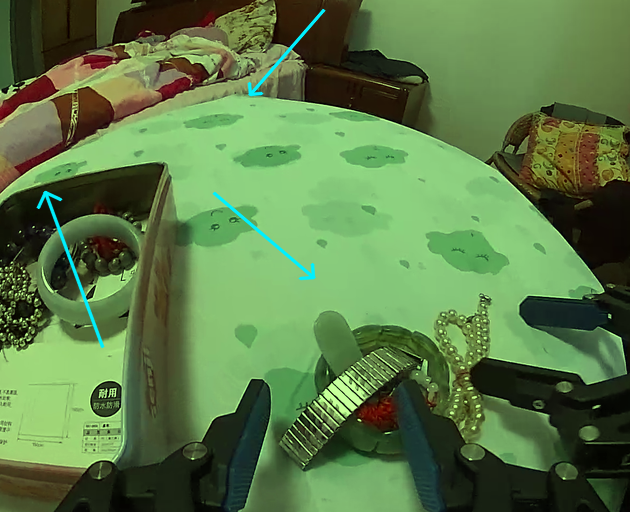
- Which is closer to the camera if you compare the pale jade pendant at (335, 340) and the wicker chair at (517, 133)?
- Of the pale jade pendant at (335, 340) and the wicker chair at (517, 133), the lower depth value goes to the pale jade pendant.
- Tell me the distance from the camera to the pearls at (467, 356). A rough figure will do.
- The range from the camera to the pearls at (467, 356) is 16 cm.
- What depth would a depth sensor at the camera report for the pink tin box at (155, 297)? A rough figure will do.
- The distance from the camera to the pink tin box at (155, 297) is 14 cm.
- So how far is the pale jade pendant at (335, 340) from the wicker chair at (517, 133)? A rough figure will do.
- The vector from the pale jade pendant at (335, 340) to the wicker chair at (517, 133) has a length of 124 cm.
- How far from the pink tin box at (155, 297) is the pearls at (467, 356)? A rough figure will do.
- The Euclidean distance from the pearls at (467, 356) to the pink tin box at (155, 297) measures 16 cm.
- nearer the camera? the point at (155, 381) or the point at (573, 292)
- Of the point at (573, 292) and the point at (155, 381), the one nearer the lens is the point at (155, 381).
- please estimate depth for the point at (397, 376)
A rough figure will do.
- The point at (397, 376) sits 12 cm from the camera.
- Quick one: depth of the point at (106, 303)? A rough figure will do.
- Measured from the camera, the point at (106, 303) is 14 cm away.
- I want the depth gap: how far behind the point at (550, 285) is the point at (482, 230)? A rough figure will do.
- Compared with the point at (550, 285), the point at (482, 230) is farther from the lens by 4 cm.
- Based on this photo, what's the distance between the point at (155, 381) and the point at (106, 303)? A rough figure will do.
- distance from the point at (155, 381) to the point at (106, 303) is roughly 6 cm
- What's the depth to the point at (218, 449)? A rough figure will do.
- The point at (218, 449) appears at a camera distance of 7 cm.
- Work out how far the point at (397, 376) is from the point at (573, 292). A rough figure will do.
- A string stretched from the point at (397, 376) to the point at (573, 292) would measure 18 cm.
